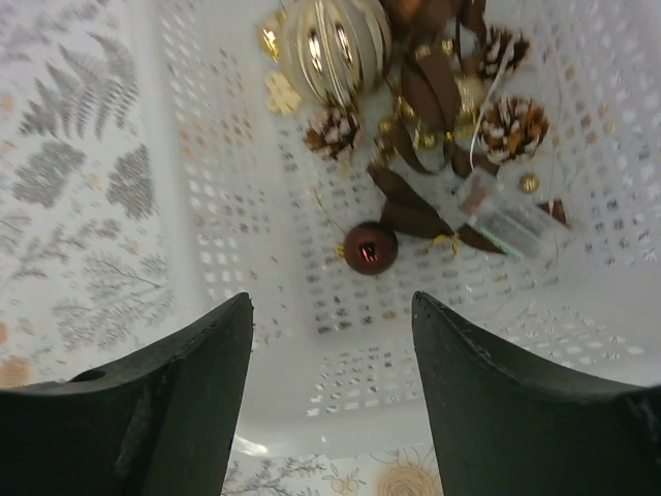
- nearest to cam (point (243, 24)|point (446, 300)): Point (446, 300).
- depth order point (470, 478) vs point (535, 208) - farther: Point (535, 208).
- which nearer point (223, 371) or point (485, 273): Point (223, 371).
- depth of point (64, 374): 330 mm.
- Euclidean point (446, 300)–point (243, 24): 277 mm.
